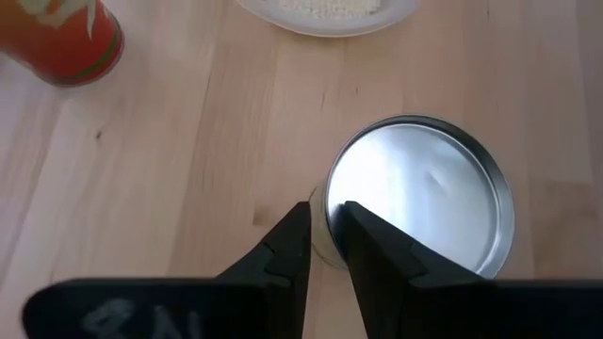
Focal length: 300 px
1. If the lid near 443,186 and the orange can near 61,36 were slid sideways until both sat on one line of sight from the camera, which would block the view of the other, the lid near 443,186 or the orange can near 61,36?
the lid
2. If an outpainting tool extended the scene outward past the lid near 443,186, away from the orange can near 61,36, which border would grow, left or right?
right
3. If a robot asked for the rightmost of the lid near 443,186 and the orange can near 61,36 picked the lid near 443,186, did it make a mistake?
no
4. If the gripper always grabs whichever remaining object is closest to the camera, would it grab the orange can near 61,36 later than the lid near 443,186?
yes
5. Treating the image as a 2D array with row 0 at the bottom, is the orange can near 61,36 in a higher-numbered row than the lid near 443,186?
yes
